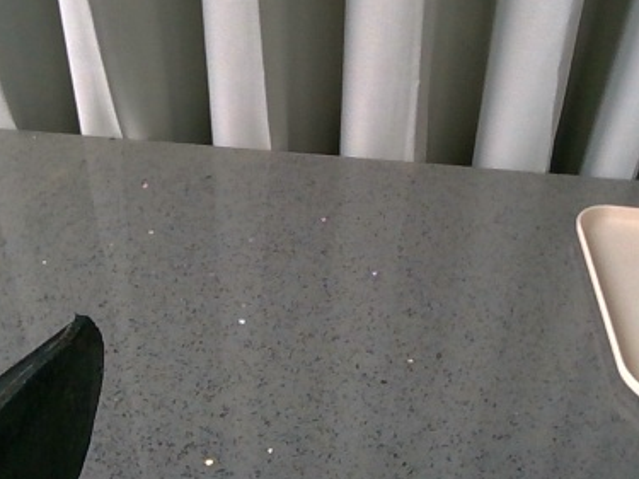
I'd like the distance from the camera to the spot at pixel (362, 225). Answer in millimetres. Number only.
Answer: 564
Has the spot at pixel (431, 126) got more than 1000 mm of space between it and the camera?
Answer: No
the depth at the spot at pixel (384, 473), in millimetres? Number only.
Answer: 369
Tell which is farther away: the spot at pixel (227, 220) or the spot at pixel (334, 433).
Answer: spot at pixel (227, 220)
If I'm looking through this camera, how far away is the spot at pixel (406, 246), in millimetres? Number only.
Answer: 542
